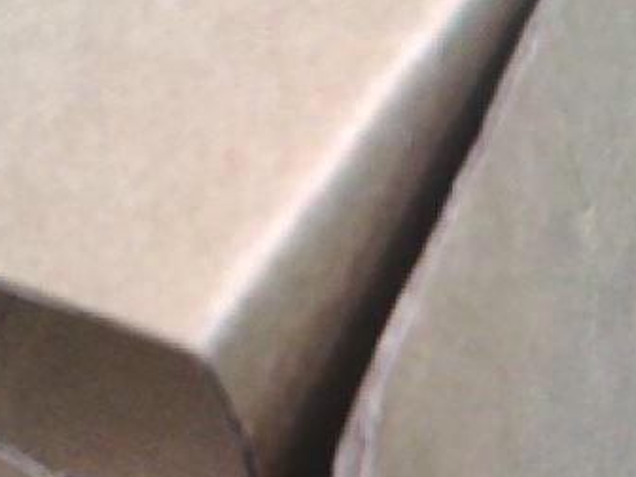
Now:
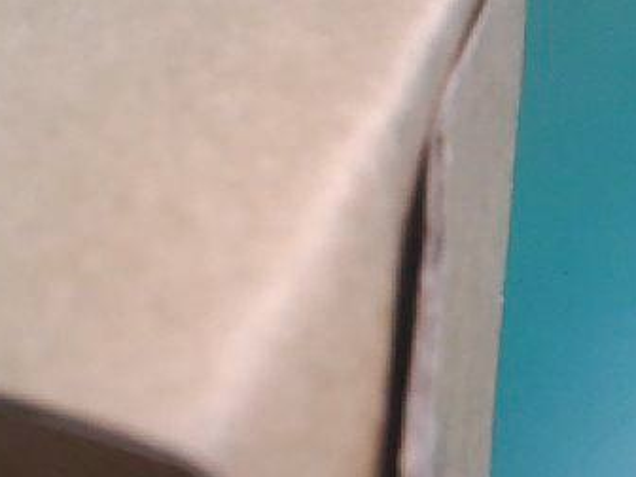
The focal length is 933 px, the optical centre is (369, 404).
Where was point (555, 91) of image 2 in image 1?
out of view
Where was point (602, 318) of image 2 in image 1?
out of view
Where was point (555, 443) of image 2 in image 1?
out of view
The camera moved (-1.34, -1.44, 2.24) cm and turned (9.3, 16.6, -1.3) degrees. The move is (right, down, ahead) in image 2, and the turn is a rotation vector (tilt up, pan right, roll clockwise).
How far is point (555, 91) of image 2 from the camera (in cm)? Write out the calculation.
Same point in image 1: out of view, so can't triangulate
Estimated depth ≈ 34.0 cm
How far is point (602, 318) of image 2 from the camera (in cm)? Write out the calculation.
Same point in image 1: out of view, so can't triangulate
Estimated depth ≈ 28.9 cm
